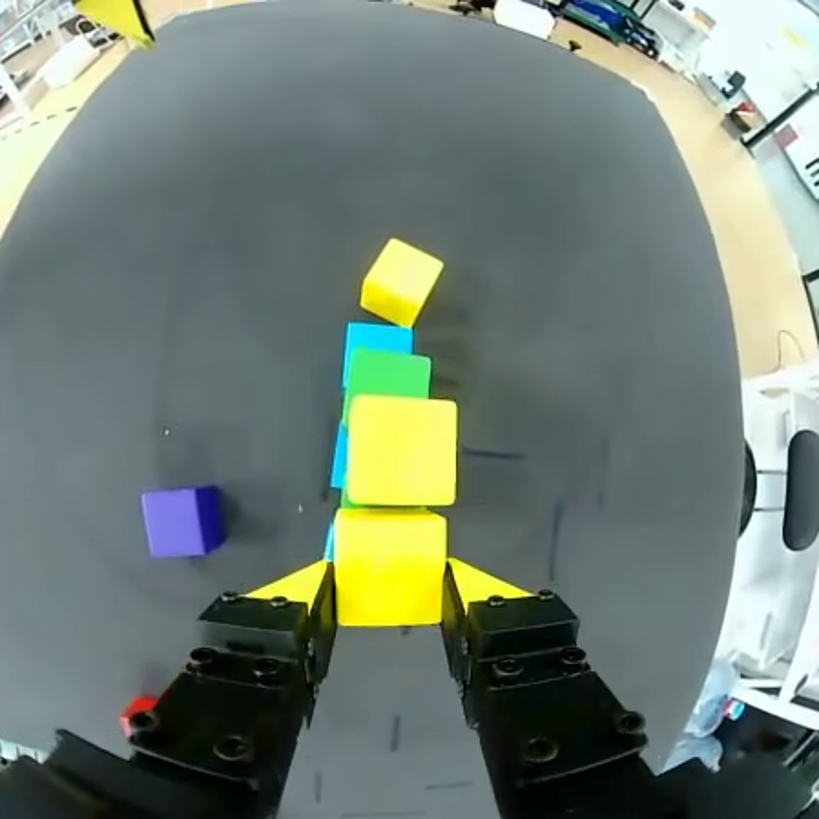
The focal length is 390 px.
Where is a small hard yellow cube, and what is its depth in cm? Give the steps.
Position in the image: (387, 548)
Endpoints: (334, 566), (444, 566)
Span in the image = 444 - 334 = 110 px
Actual span ≈ 3.0 cm
Depth = focal length * actual span / span in the image = 390 * 3.0 / 110 = 10.6 cm
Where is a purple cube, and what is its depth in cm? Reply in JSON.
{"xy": [181, 518], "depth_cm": 14.6}
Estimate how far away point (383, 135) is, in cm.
21.9
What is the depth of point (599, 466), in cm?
21.2
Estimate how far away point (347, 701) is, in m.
0.17
